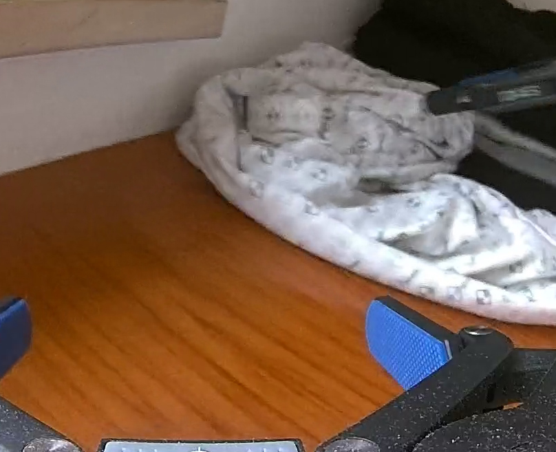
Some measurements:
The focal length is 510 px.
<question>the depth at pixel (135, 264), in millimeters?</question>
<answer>250 mm</answer>
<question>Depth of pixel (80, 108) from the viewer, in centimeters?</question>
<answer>30.2 cm</answer>
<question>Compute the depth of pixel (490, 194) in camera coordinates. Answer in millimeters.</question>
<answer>371 mm</answer>
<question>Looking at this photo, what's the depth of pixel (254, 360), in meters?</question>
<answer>0.221 m</answer>
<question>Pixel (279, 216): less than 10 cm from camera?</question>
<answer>no</answer>
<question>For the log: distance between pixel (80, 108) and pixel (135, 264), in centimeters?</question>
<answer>11.9 cm</answer>
